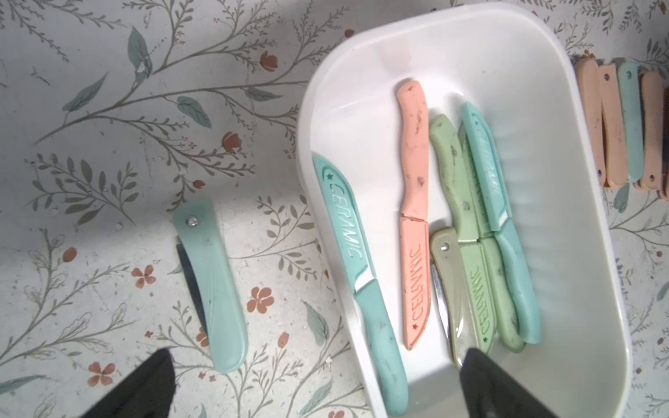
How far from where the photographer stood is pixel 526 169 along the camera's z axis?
0.21m

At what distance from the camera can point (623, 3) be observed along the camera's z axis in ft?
0.89

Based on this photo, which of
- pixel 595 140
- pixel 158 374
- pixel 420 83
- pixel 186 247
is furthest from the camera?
pixel 595 140

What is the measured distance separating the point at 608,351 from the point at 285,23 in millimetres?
278

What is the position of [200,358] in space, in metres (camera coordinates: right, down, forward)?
(-0.081, 0.083, 0.173)

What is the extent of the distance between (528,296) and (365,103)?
0.585 feet

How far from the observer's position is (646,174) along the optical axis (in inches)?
10.97

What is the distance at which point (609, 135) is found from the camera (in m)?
0.26

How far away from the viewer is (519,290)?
226mm

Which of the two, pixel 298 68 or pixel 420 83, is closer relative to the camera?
pixel 298 68

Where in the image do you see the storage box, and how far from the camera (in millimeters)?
(554, 207), 200 millimeters

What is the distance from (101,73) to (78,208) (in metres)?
0.07

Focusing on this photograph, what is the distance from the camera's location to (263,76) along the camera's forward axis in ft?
0.58

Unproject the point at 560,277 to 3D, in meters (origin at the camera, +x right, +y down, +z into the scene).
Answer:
(0.153, 0.043, 0.212)

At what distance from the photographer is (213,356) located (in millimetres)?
167

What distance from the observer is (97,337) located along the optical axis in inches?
6.14

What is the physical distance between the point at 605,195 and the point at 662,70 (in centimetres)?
13.0

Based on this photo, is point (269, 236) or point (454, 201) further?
point (454, 201)
